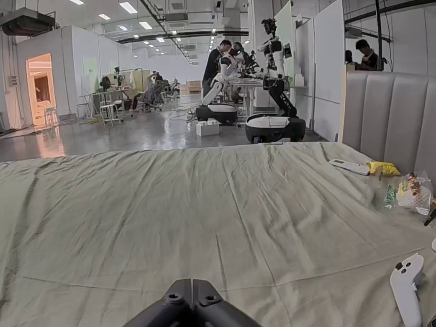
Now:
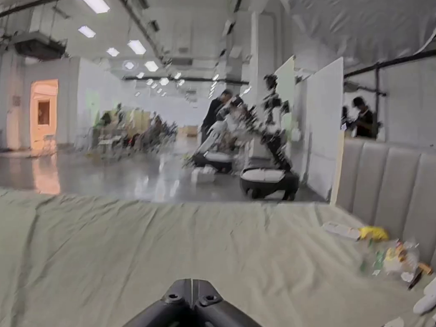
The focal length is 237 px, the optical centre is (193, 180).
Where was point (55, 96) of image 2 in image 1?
[51, 70]
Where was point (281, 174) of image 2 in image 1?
[286, 120]
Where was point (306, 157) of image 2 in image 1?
[311, 102]
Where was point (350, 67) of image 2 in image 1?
[351, 12]
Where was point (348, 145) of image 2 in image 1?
[351, 79]
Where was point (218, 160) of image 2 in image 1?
[222, 111]
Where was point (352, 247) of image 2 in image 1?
[361, 181]
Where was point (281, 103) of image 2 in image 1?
[281, 46]
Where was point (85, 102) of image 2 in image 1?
[82, 70]
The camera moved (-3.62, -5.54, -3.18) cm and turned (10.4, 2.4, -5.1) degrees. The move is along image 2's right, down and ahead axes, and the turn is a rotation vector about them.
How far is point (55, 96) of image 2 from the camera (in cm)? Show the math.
In image 1: (51, 70)
Lens distortion: too large to triangulate
Estimated depth ≈ 637.1 cm
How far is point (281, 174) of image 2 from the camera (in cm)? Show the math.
In image 1: (286, 120)
Lens distortion: too large to triangulate
Estimated depth ≈ 266.5 cm
